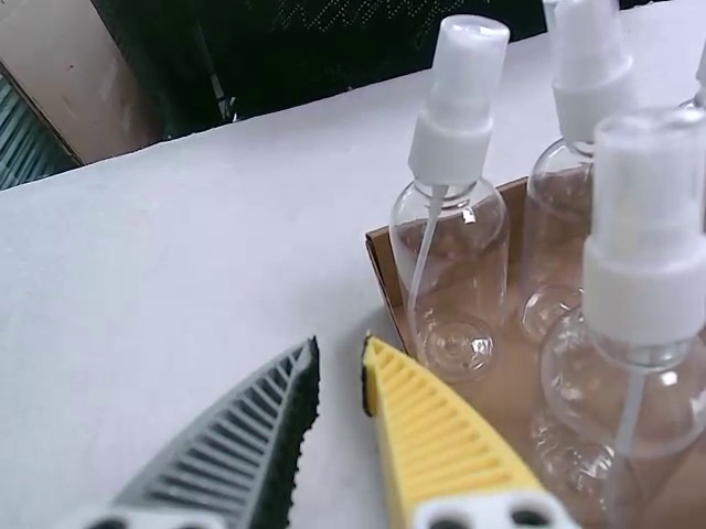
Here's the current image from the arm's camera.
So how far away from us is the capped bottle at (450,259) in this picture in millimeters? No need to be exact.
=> roughly 165 millimetres
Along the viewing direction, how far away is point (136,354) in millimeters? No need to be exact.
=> roughly 271 millimetres
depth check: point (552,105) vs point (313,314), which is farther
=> point (552,105)
